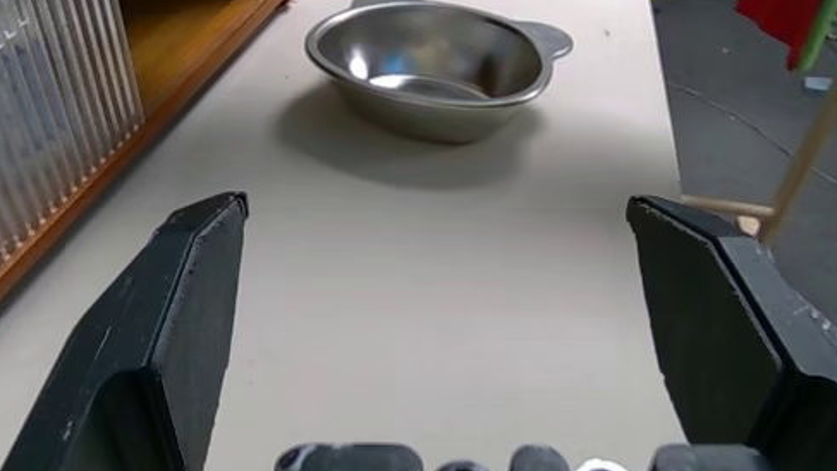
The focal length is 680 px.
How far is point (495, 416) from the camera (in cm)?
23.8
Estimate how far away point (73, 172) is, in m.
0.303
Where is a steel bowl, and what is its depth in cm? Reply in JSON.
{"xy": [442, 73], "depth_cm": 43.5}
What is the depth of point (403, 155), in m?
0.369
